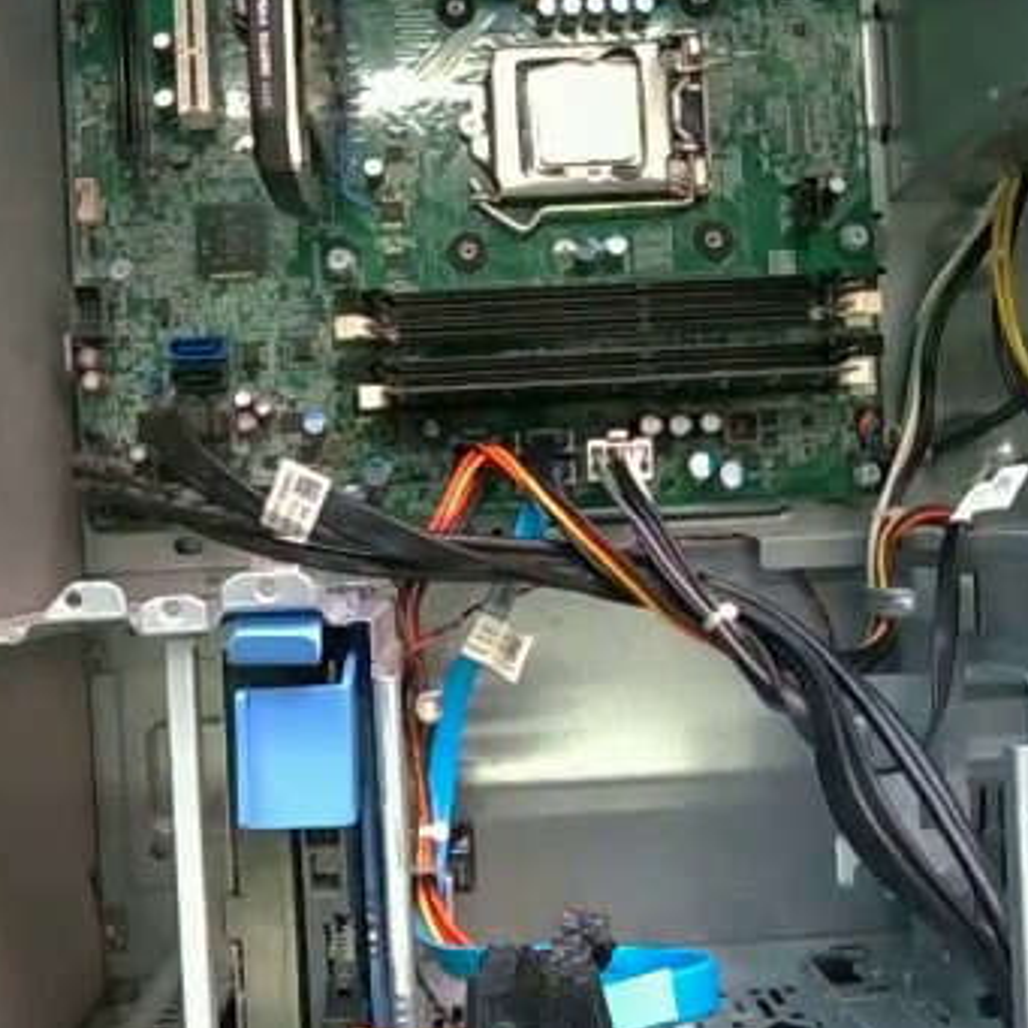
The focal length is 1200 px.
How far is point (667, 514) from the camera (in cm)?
36.7
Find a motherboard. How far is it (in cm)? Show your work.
Location: (471, 125)
Edges: (72, 156), (871, 142)
Apparent span = √((871 − 72)² + (156 − 142)²) = 799 px
Physical span ≈ 24.5 cm
Distance = focal length × physical span / apparent span = 1200 × 24.5 / 799 = 36.8 cm
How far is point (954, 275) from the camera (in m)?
0.36
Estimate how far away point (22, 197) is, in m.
0.32
